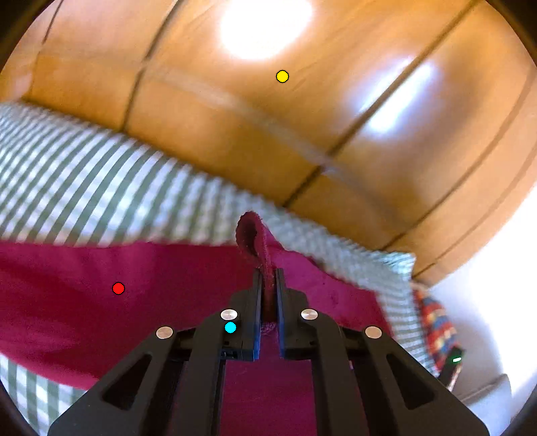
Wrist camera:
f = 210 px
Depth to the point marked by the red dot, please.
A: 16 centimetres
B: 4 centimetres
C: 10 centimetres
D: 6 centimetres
A
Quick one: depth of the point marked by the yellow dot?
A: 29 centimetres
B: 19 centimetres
A
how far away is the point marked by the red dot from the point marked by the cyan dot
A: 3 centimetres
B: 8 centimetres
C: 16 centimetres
C
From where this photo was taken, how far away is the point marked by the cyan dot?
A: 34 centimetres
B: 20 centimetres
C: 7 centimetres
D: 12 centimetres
C
